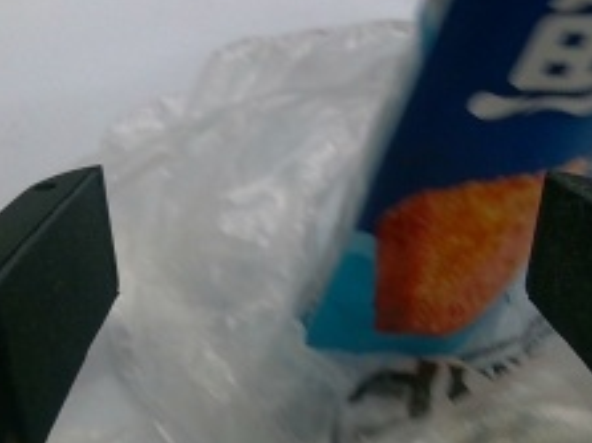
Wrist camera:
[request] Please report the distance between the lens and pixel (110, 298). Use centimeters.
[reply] 10.5 cm
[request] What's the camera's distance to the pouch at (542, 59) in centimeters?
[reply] 13.0 cm
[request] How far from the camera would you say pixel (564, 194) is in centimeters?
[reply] 10.1 cm
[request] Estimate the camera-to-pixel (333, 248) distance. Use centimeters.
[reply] 16.8 cm
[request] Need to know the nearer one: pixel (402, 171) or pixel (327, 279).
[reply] Pixel (402, 171)
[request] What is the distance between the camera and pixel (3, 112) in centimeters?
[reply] 28.8 cm
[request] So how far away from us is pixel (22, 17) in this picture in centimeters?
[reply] 34.4 cm
